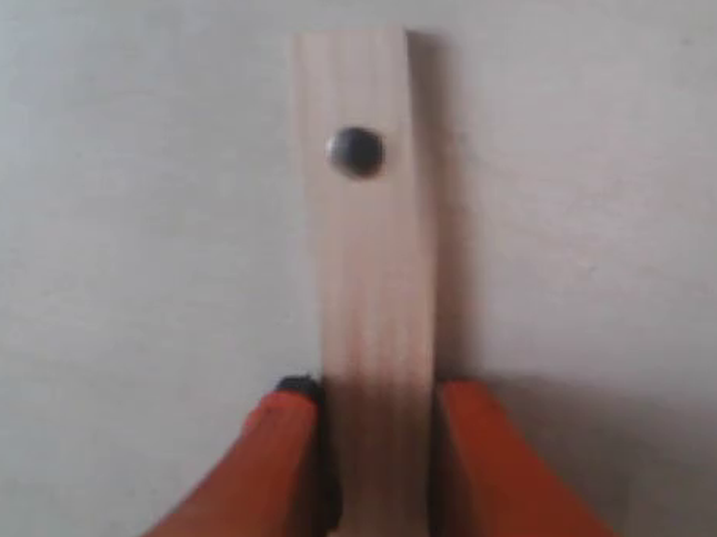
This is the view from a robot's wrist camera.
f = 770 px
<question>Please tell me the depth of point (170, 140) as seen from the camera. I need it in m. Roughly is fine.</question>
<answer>0.12 metres</answer>
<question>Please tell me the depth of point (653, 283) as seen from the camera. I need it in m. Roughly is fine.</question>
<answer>0.11 metres</answer>
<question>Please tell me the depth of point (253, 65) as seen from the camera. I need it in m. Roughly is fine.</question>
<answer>0.11 metres</answer>
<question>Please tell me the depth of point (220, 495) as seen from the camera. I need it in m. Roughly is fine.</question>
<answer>0.08 metres</answer>
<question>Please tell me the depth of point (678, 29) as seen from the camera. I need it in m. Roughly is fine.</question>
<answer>0.10 metres</answer>
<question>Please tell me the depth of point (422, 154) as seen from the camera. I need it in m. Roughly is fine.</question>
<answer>0.11 metres</answer>
